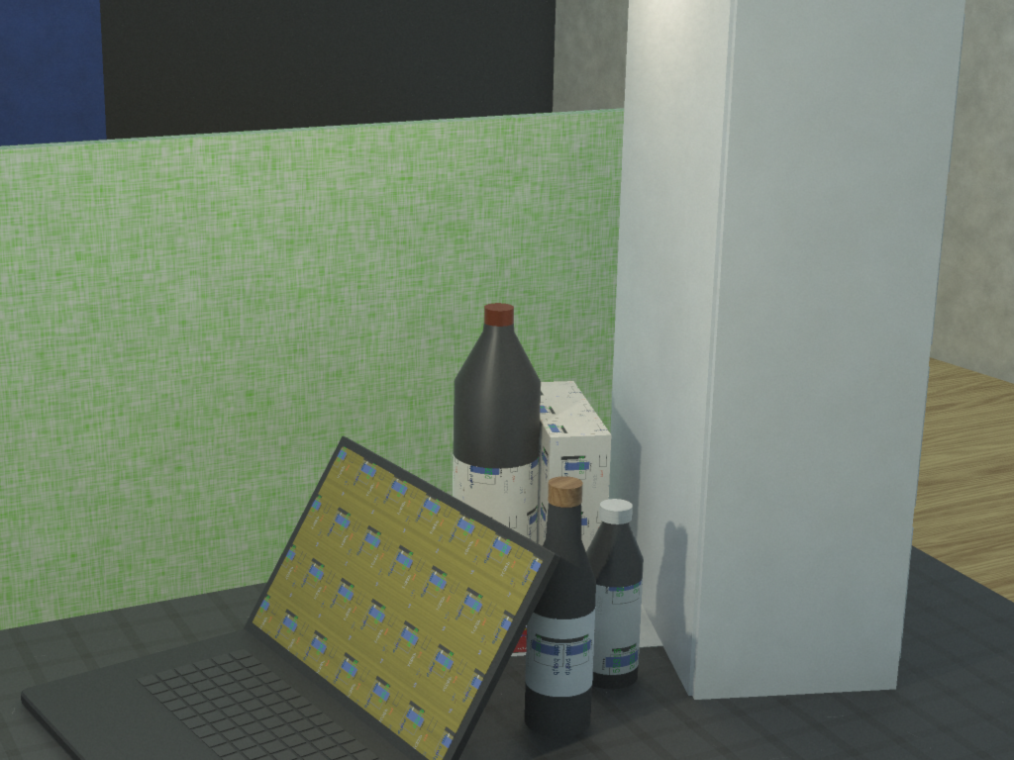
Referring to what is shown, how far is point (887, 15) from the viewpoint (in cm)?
145.4

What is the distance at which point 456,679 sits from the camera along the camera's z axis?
1489mm

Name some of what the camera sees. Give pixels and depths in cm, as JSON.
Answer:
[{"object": "laptop", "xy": [331, 639], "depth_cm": 162.3}]

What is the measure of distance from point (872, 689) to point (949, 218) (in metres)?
3.390

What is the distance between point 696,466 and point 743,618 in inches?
5.92

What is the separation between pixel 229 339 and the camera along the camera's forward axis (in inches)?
83.71

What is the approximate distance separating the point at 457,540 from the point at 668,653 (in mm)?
283

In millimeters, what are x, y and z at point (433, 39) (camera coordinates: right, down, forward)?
(-243, -1123, 5767)

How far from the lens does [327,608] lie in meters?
1.645

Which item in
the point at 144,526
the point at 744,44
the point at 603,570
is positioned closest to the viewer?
the point at 744,44

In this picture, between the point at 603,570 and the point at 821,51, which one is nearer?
the point at 821,51

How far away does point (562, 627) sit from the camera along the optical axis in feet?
4.999

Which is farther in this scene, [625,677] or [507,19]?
[507,19]

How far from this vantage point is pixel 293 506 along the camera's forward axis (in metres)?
2.231

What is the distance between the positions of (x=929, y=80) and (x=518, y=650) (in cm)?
66.5

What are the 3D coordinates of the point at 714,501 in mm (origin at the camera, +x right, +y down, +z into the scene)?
(186, 109, 1569)

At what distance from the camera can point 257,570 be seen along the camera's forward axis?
2.234 metres

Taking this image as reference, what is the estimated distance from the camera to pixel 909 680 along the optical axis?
1675 mm
